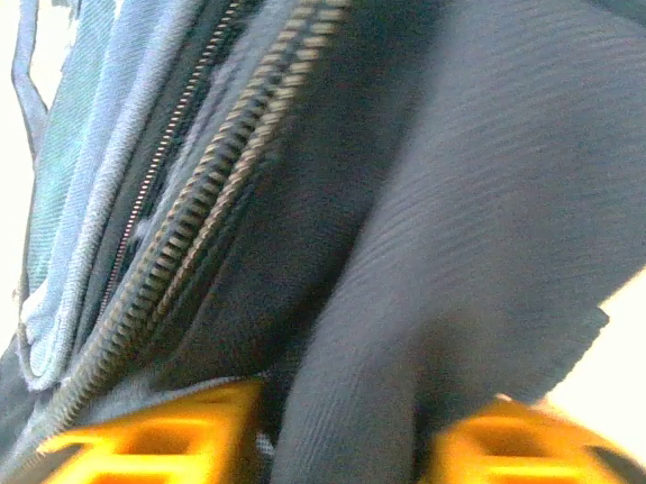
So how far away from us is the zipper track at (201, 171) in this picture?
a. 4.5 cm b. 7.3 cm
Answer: b. 7.3 cm
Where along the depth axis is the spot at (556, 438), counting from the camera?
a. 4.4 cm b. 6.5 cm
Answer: b. 6.5 cm
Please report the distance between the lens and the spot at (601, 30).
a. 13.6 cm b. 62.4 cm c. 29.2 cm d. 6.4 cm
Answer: d. 6.4 cm
